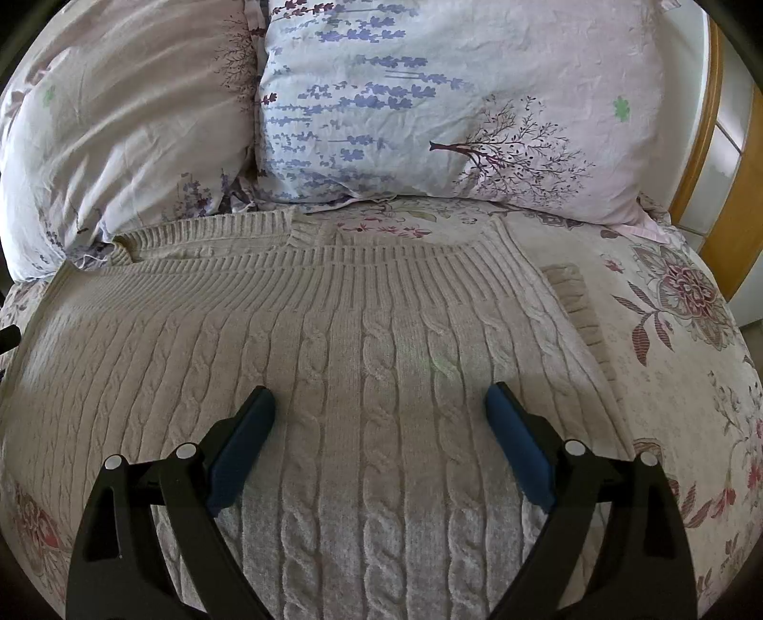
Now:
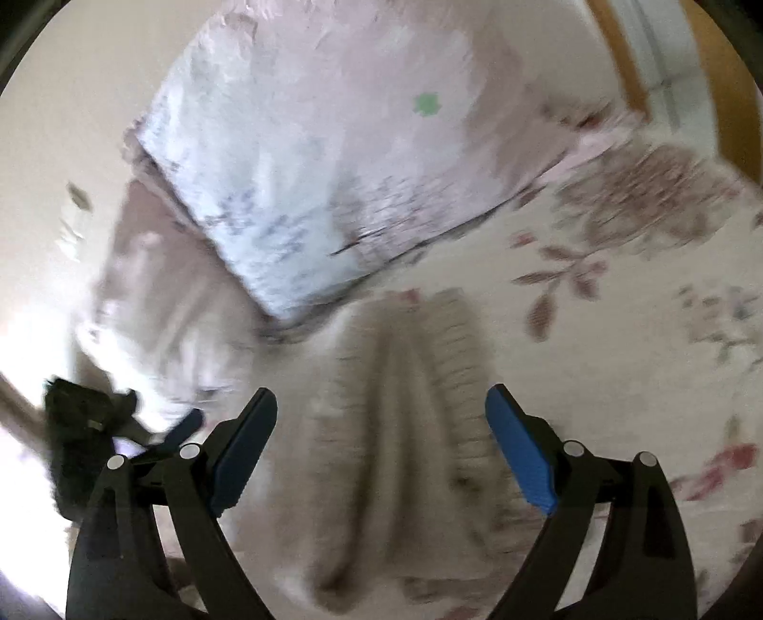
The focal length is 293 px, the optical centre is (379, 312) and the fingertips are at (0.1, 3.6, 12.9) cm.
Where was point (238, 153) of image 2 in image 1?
out of view
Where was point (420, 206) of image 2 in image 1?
[555, 172]
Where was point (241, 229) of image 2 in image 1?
[341, 35]
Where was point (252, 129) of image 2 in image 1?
out of view
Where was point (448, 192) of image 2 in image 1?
[580, 180]
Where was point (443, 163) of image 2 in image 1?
[600, 158]
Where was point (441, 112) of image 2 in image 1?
[625, 124]
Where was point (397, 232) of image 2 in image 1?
[511, 176]
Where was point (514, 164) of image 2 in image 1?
[622, 203]
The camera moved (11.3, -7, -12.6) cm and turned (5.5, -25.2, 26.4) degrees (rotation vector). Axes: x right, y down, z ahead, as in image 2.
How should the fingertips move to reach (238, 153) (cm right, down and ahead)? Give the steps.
Match in image 1: out of view, so can't triangulate
Depth by eye ≈ 23.8 cm
Right of the camera ≈ -14.1 cm
Down from the camera ≈ -15.8 cm
From the fingertips = (right, down, depth) - fingertips = (-14.1, -15.8, 23.8) - (0.1, 3.6, 12.9) = (-14.2, -19.4, 10.9) cm
Between the fingers? no
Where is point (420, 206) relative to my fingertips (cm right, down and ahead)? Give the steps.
Match in image 1: (555, 172)
Lens distortion: too large to triangulate
Depth by eye ≈ 26.5 cm
Right of the camera ≈ 3.9 cm
Down from the camera ≈ -10.0 cm
From the fingertips = (right, down, depth) - fingertips = (3.9, -10.0, 26.5) - (0.1, 3.6, 12.9) = (3.8, -13.6, 13.6) cm
Between the fingers? no
